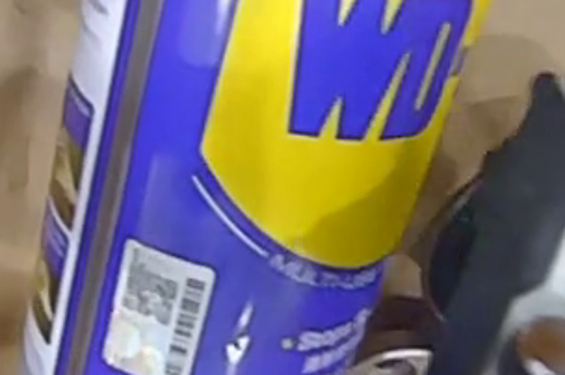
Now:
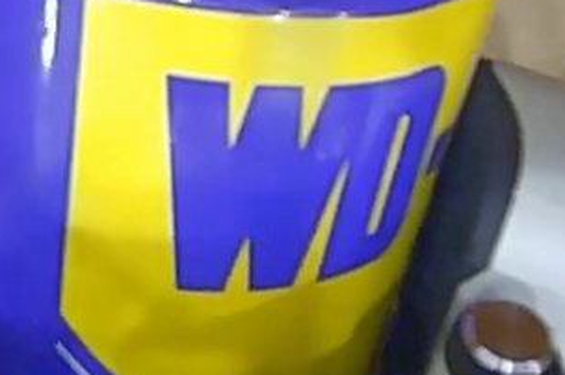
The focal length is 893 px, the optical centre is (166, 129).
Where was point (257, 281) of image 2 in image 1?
[341, 132]
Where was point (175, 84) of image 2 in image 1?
out of view
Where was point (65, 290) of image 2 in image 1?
[207, 131]
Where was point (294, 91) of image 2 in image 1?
out of view
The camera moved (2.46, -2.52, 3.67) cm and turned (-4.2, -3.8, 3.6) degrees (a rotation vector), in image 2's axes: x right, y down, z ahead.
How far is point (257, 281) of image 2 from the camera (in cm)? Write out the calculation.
Match in image 1: (341, 132)
Lens distortion: small
Without the rotation = (341, 132) rotated by (4.2, 3.8, -3.6) degrees = (402, 53)
Shift in y = 53 - 281 = -228 px
Pixels from centre = 53 - 129 = -76 px
Depth = (focal length × move down - pixels from centre × move ahead) / shift = (893 × (-2.52) - (-76) × 3.67) / (-228) = (-2250.36 - (-278.92)) / (-228) = -1971.44 / (-228) = 8.6 cm
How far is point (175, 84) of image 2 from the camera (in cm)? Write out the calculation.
Match in image 1: out of view, so can't triangulate
Estimated depth ≈ 7.6 cm
